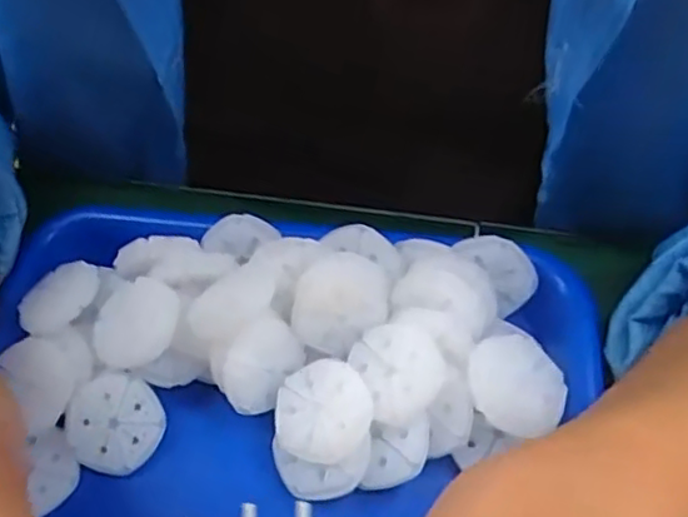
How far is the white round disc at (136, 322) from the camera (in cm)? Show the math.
Edges: (138, 277), (138, 367)
Actual size ≈ 3.6 cm
Size in the image = 367 − 277 = 90 px
Focal length ≈ 740 px
Depth = focal length × actual size / size in the image = 740 × 3.6 / 90 = 29.6 cm
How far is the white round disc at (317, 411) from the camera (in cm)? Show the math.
Edges: (323, 358), (323, 464)
Actual size ≈ 3.9 cm
Size in the image = 464 − 358 = 106 px
Depth = focal length × actual size / size in the image = 740 × 3.9 / 106 = 27.2 cm
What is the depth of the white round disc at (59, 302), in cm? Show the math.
Edges: (24, 329), (95, 266)
Actual size ≈ 4.1 cm
Size in the image = √((95 − 24)² + (329 − 266)²) = 95 px
Depth = focal length × actual size / size in the image = 740 × 4.1 / 95 = 31.9 cm
